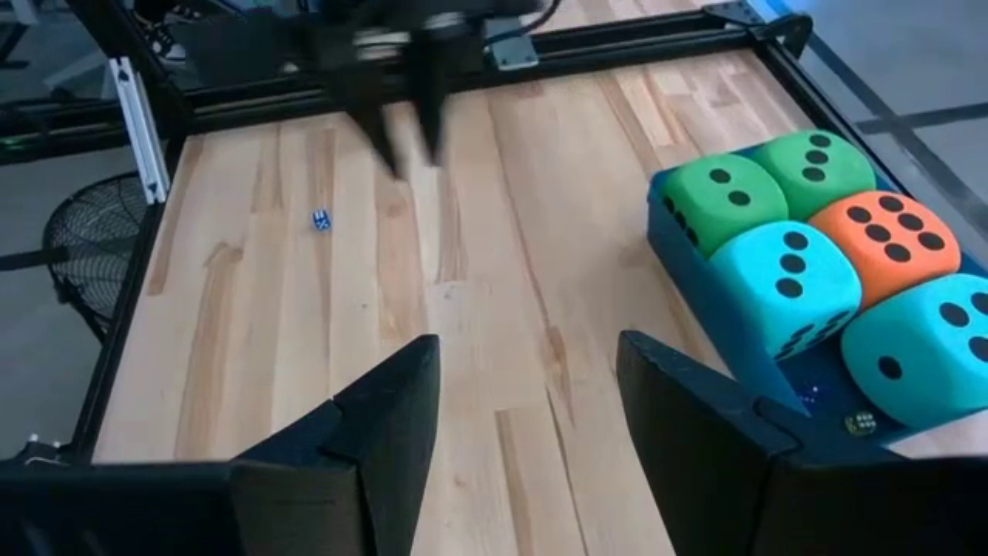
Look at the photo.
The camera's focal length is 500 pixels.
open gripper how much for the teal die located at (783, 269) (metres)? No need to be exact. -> 0.08 metres
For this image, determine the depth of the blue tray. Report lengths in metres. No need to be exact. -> 0.38 metres
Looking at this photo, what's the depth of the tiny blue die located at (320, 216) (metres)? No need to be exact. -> 0.52 metres
